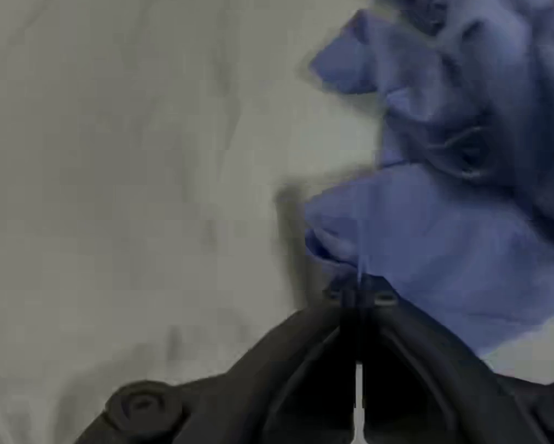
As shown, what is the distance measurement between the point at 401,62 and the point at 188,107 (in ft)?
0.44

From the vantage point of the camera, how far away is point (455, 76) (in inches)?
6.08

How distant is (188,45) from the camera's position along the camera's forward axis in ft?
0.57

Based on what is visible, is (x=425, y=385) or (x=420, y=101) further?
(x=420, y=101)

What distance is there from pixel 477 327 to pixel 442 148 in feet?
0.36

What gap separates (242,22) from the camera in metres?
0.18

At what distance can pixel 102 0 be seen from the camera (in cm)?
19.4

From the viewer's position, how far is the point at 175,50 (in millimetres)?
173

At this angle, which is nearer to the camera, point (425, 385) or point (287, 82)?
point (425, 385)

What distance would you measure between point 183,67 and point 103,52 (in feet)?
0.23

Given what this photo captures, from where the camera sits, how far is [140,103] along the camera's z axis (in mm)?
162

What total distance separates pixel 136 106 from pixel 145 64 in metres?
0.03

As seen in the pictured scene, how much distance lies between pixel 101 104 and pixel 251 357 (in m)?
0.17

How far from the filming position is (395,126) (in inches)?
6.63

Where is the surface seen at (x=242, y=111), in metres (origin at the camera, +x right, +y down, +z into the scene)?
(-0.020, -0.058, 0.161)

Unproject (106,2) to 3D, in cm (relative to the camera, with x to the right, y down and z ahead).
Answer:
(-15.5, -16.3, 19.3)

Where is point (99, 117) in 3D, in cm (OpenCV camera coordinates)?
(-10.7, -5.3, 16.1)

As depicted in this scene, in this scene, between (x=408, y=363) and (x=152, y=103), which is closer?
(x=408, y=363)

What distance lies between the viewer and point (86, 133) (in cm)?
15.8

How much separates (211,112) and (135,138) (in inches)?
1.76

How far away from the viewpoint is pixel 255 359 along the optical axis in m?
0.07
